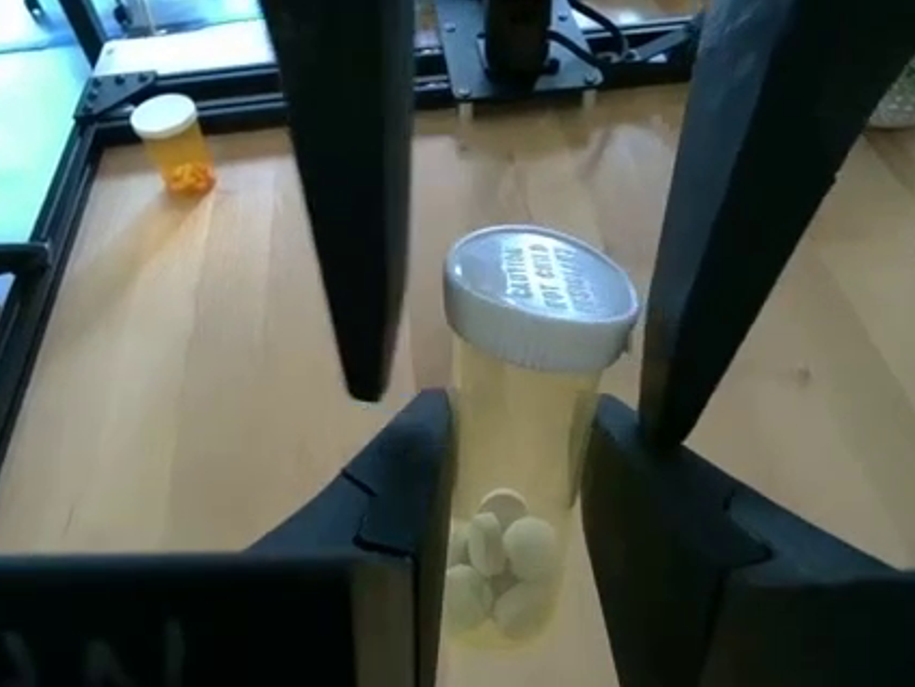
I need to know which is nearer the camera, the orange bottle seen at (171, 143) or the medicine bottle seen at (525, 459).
The medicine bottle
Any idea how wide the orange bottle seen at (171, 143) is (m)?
0.042 meters
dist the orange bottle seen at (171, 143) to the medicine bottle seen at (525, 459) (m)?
0.491 meters
